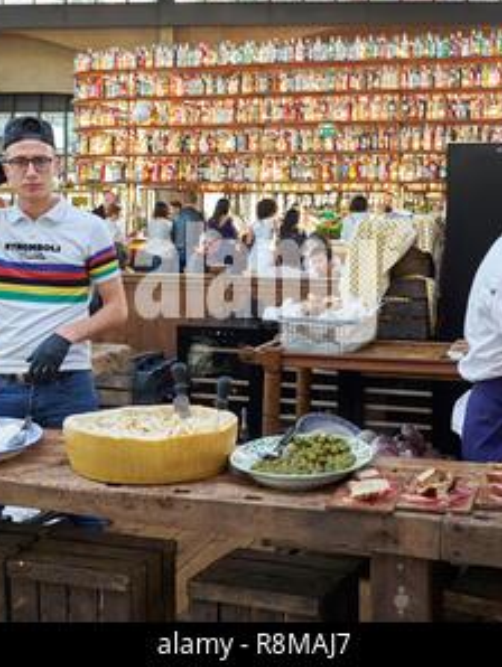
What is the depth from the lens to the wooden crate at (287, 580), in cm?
225.2
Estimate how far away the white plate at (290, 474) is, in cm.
230.5
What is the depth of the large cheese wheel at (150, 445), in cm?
229.3
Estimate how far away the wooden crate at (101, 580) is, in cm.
233.6
